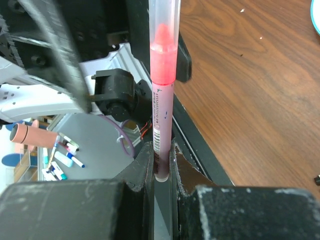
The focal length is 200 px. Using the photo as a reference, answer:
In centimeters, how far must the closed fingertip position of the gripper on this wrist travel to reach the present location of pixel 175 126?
27.1

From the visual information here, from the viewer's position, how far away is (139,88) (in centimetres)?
50.7

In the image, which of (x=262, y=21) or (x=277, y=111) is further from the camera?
(x=262, y=21)

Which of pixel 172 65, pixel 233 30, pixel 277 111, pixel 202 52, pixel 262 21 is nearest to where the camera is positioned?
pixel 172 65

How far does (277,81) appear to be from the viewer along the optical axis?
31.8cm

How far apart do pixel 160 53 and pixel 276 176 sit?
277mm

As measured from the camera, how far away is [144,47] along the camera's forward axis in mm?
133

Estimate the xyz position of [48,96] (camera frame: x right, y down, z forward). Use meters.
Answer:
(-0.211, -0.049, 0.357)

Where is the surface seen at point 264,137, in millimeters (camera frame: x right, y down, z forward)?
(157, 22, 306)

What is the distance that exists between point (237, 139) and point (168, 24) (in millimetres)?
289

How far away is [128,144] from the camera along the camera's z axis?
47.6cm

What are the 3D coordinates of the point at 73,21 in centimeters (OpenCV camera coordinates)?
(-6.0, -6.7, 12.9)

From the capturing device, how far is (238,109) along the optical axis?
34.5 cm

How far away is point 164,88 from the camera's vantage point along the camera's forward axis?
9.6cm

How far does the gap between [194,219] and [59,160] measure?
2.397 ft

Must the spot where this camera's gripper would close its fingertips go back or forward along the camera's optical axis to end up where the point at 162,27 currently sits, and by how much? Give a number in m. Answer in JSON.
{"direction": "back", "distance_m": 0.071}

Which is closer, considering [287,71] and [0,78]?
[0,78]

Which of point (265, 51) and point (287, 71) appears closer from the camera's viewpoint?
point (287, 71)

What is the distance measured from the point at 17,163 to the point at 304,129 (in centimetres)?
254.0

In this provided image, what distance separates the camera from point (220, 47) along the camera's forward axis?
405 mm

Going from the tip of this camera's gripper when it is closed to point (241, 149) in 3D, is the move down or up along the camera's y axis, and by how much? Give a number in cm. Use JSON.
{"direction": "down", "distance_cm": 2.6}

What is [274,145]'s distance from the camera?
29.4 centimetres

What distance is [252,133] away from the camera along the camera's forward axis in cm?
31.9

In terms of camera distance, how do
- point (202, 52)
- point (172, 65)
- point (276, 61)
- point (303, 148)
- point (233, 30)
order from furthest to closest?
point (202, 52), point (233, 30), point (276, 61), point (303, 148), point (172, 65)

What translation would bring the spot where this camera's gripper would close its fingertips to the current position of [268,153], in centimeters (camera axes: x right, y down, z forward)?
(16.0, 2.8, 14.6)

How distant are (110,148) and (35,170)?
1.942 m
